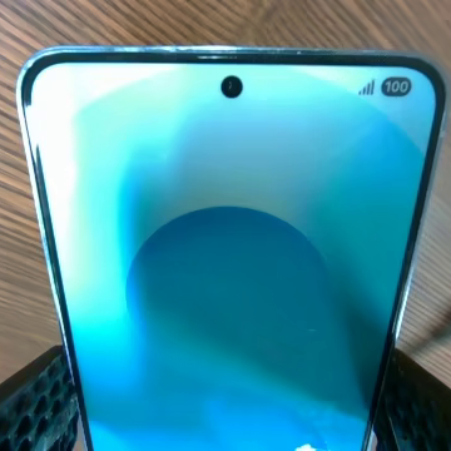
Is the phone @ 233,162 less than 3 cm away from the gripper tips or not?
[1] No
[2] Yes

1

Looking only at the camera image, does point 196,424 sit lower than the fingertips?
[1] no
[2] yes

2

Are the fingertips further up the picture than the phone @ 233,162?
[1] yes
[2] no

2

